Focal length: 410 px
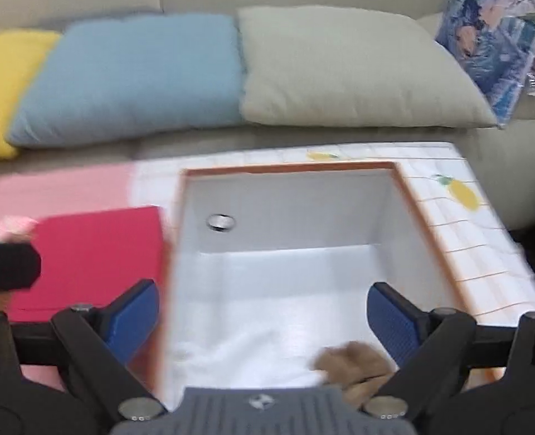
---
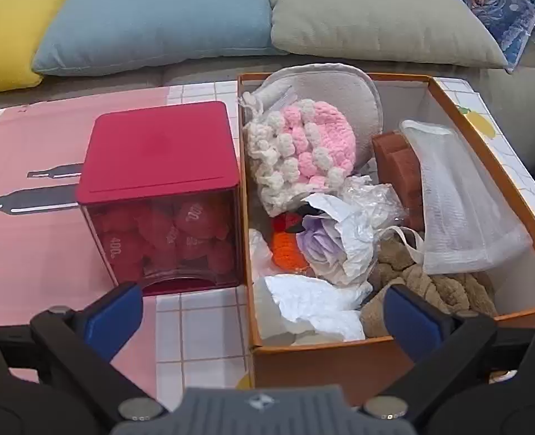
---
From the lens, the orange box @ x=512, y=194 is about 29.8 centimetres away.
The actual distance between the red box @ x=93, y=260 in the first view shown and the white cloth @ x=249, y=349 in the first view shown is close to 16.7 centimetres.
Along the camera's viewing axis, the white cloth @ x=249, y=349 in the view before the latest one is 38.1 centimetres out.
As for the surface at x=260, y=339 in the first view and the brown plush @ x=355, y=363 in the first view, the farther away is the surface at x=260, y=339 in the first view.
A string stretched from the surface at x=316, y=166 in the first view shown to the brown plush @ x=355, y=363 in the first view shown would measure 19.3 centimetres.
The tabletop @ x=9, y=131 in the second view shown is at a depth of 54.4 centimetres.
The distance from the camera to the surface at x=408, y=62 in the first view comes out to 67.6 centimetres.
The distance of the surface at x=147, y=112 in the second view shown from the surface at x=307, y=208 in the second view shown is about 16.5 centimetres.
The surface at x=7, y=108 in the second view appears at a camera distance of 60.3 centimetres.
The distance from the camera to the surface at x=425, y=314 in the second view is 10.5 centimetres.
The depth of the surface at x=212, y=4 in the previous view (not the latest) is 115.2 centimetres.
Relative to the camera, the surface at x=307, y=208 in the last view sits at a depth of 33.0 centimetres.
